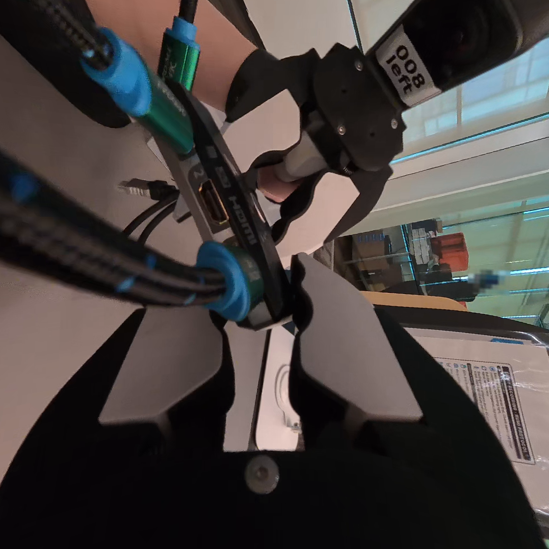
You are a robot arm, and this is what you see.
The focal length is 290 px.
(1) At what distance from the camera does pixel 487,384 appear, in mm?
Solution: 436
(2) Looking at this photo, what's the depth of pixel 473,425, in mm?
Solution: 63
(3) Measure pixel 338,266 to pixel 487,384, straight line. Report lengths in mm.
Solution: 3379
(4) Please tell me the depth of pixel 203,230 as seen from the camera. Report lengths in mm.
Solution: 111
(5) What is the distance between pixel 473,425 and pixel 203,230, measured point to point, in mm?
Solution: 97
